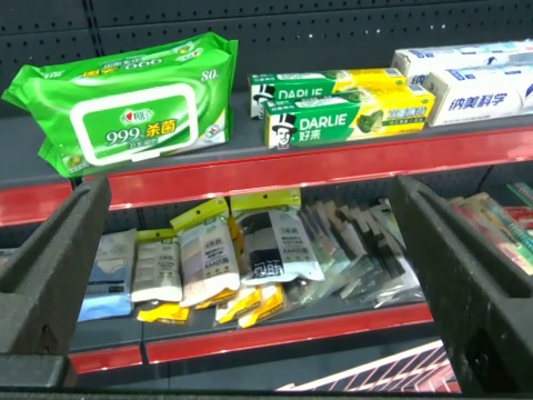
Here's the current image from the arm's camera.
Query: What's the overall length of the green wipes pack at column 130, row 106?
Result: 18.8 centimetres.
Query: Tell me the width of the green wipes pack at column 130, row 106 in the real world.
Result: 10.7 centimetres.
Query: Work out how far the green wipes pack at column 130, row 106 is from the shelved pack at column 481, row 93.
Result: 39.3 centimetres.
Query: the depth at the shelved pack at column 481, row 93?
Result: 41.7 centimetres.
